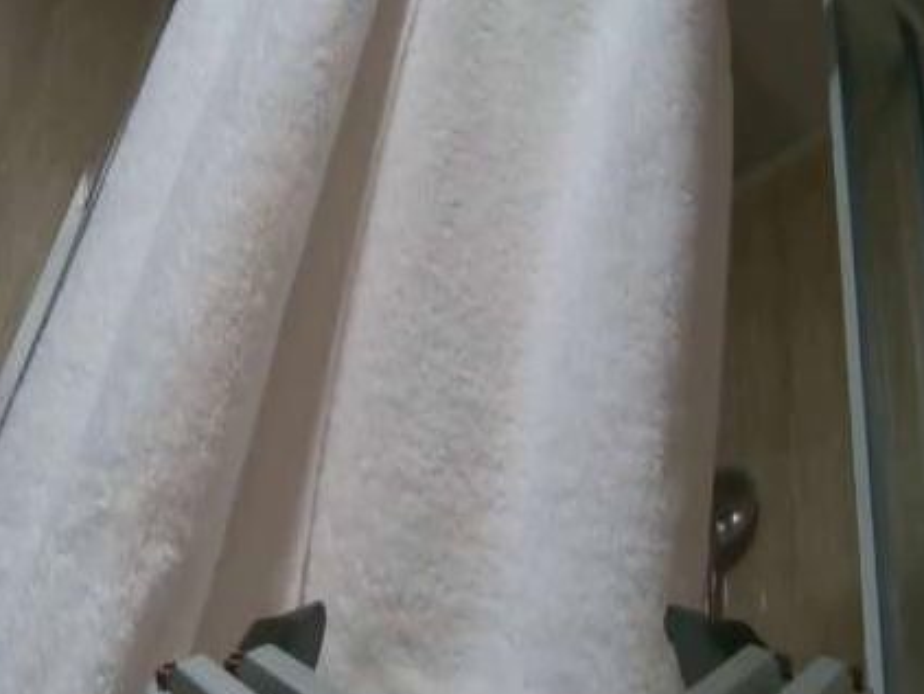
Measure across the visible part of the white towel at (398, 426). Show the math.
True size ~ 32.8 cm
Edge pixels: (61, 294), (703, 546)
Size in pixels = sqrt((703 - 61)**2 + (546 - 294)**2) = 690 px
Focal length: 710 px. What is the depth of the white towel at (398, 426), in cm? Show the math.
Distance from the camera = focal length * true size / size in pixels = 710 * 32.8 / 690 = 33.8 cm
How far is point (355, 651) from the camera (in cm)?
27.3
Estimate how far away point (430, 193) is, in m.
0.36
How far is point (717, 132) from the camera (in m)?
0.37
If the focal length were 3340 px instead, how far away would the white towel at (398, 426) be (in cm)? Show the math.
Distance from the camera = focal length * true size / size in pixels = 3340 * 32.8 / 690 = 158.8 cm
